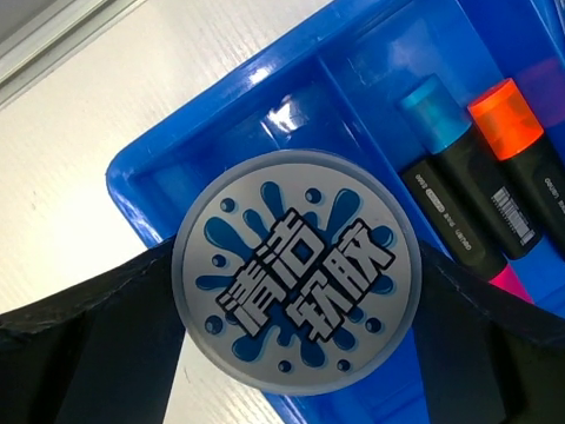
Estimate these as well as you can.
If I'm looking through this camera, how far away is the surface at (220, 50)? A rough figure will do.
24 centimetres
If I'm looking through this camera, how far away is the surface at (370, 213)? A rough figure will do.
12 centimetres
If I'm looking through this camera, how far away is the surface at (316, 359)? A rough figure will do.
12 centimetres
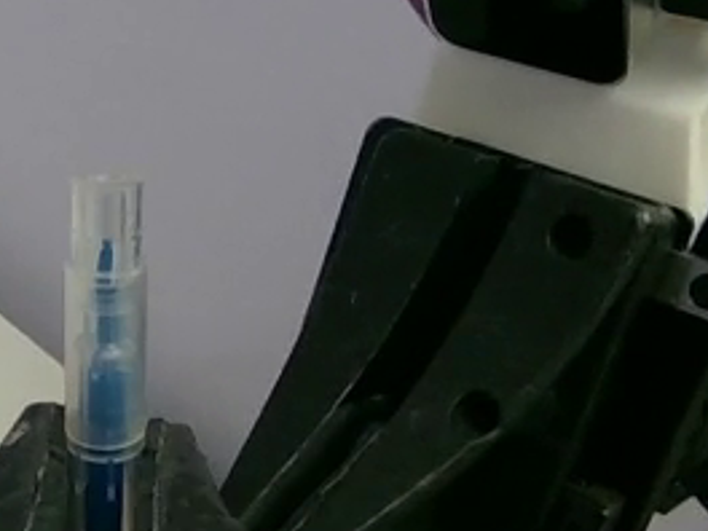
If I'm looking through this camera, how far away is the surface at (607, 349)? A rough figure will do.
19 centimetres
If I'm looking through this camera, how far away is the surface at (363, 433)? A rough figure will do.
18 centimetres
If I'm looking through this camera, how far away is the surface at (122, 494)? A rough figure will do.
12 centimetres
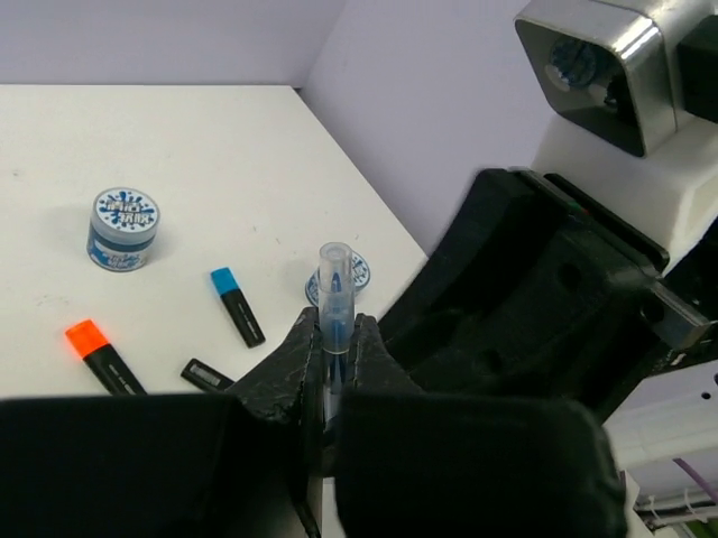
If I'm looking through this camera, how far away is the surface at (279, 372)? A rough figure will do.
9 centimetres
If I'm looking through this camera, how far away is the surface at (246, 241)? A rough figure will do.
60 centimetres
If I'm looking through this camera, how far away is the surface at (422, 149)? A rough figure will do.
79 centimetres
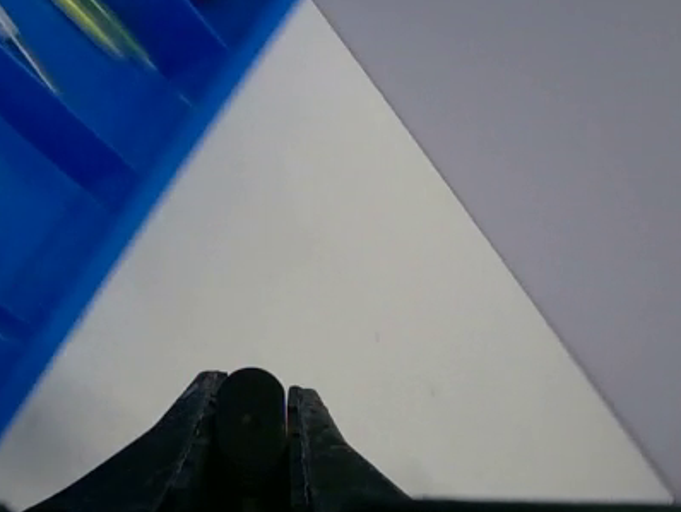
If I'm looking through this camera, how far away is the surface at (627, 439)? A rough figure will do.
78 centimetres
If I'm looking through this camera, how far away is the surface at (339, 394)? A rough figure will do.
46 centimetres
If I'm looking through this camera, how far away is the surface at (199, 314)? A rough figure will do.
39 centimetres
